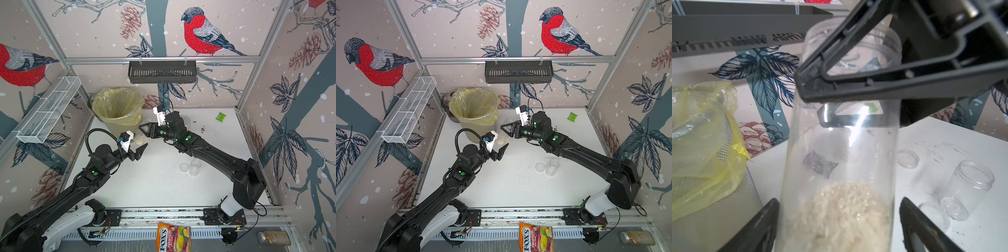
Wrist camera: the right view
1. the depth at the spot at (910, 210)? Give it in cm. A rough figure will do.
8 cm
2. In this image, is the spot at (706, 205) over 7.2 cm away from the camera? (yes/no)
yes
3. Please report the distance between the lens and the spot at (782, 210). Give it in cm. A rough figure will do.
8 cm
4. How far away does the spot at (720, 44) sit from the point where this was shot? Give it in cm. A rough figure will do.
28 cm
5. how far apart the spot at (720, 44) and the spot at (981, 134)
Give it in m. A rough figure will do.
0.84 m
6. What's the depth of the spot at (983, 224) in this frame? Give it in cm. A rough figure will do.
31 cm
